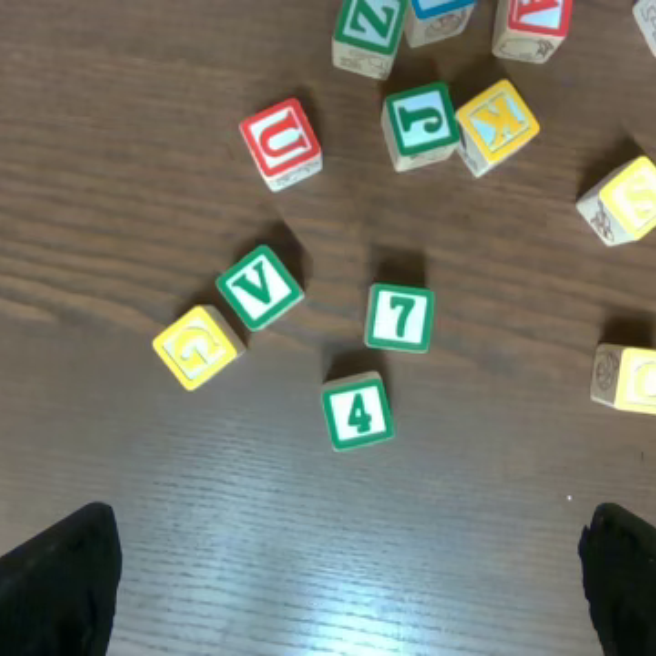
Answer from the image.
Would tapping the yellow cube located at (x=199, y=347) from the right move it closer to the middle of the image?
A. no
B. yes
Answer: A
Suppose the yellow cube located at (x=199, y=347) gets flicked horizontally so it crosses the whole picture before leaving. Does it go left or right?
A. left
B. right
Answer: B
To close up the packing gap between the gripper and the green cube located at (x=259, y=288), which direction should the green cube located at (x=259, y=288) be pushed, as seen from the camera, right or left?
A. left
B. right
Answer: B
